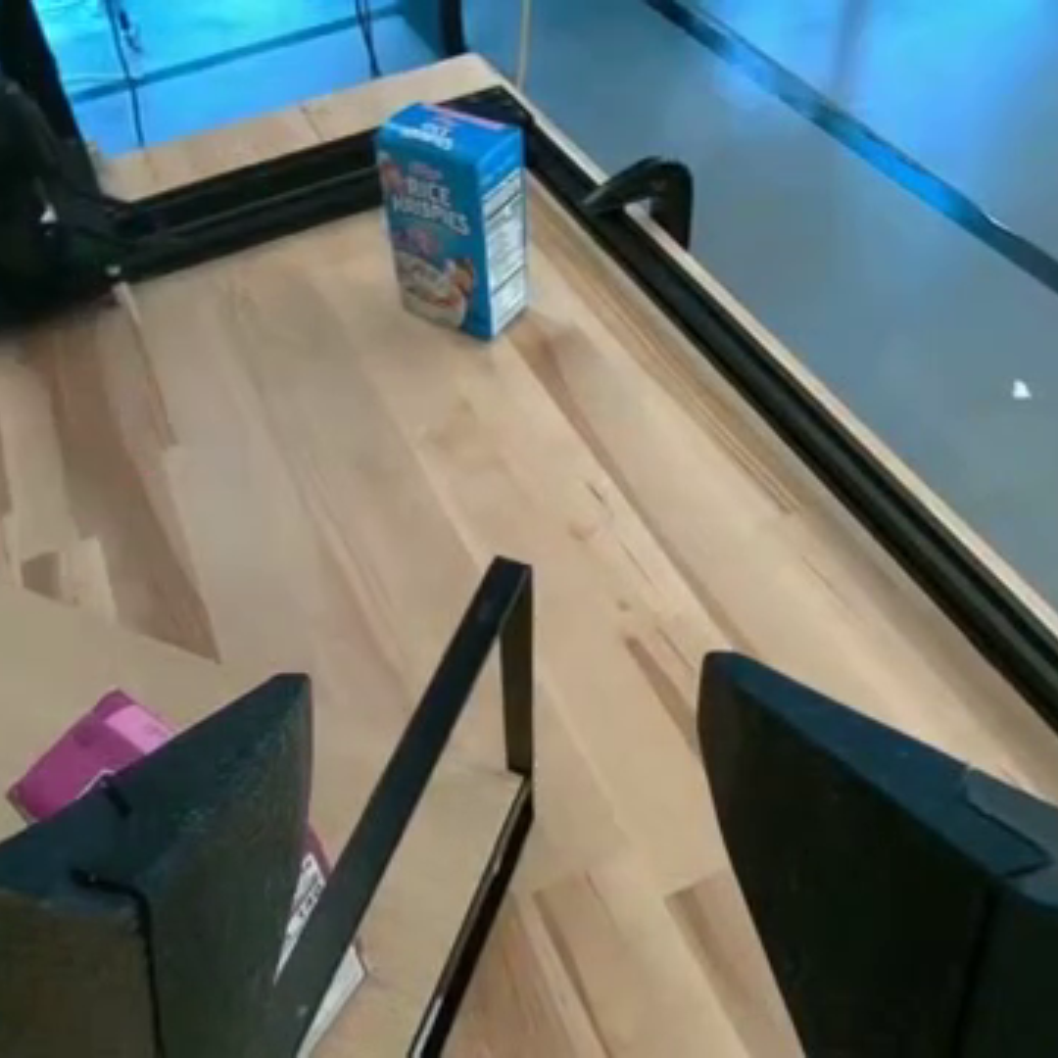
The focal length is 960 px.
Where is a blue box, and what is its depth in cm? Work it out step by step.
Position in the image: (451, 157)
Opposite edges: (449, 109), (455, 323)
Apparent size = sqrt((455 - 449)**2 + (323 - 109)**2) = 214 px
Physical size ~ 12.4 cm
Depth = focal length * physical size / apparent size = 960 * 12.4 / 214 = 55.6 cm
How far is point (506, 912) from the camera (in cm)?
37.7
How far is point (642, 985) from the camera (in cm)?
35.5
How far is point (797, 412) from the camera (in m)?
0.520
